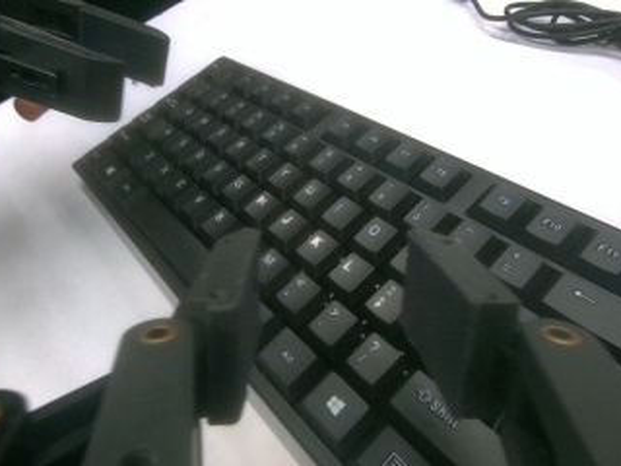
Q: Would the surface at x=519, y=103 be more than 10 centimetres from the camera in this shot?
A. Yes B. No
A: A.
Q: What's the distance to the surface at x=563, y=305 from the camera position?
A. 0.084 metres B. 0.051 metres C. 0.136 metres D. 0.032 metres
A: C.
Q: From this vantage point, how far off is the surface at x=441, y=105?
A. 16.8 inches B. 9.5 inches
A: B.
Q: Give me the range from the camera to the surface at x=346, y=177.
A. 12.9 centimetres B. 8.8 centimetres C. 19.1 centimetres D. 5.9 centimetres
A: C.
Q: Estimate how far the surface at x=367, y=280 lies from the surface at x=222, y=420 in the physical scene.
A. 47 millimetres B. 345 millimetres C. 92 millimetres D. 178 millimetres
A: C.
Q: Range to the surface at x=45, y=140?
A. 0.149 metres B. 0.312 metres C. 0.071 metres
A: B.
